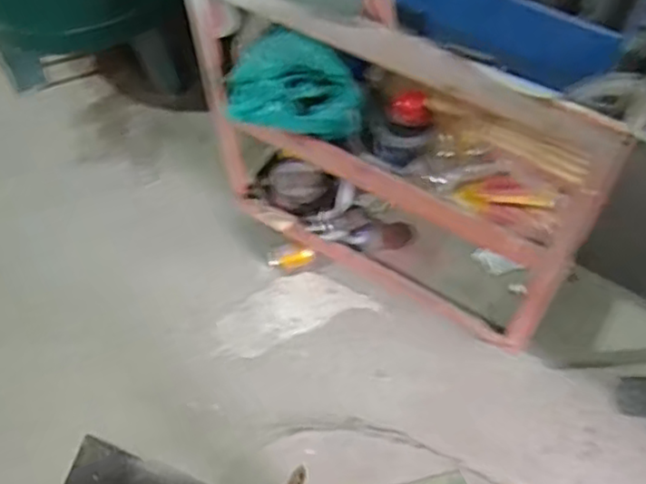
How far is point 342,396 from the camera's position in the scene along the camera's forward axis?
1.467 m

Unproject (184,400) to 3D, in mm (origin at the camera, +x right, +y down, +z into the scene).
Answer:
(-305, 349, 1510)

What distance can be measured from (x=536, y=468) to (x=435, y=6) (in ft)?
3.027

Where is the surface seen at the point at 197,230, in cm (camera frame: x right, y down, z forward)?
(-32.9, -3.0, 178.9)

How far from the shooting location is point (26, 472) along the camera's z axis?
4.702 ft

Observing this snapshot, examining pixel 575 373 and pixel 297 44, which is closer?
pixel 297 44

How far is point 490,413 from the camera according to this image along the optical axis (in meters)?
1.418

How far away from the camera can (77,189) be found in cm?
186.0

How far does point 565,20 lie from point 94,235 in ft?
4.485

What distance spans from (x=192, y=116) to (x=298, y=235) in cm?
55.2

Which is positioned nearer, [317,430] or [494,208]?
[494,208]

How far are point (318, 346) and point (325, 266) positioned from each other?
18.8 cm

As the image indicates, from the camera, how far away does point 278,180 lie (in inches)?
62.65

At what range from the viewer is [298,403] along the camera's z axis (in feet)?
4.758

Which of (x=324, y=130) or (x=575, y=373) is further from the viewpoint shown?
(x=575, y=373)

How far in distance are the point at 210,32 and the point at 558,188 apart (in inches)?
25.29

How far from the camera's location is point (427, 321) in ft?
4.984

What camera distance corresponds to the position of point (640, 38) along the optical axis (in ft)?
3.175

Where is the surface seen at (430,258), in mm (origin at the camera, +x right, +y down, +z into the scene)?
(247, 39, 1571)

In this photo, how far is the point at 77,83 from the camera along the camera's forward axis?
1913 mm

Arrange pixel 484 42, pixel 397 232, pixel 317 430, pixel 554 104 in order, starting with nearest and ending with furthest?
pixel 554 104
pixel 484 42
pixel 317 430
pixel 397 232

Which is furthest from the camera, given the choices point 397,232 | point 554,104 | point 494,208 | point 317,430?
point 397,232

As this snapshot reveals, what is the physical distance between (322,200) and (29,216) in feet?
2.747
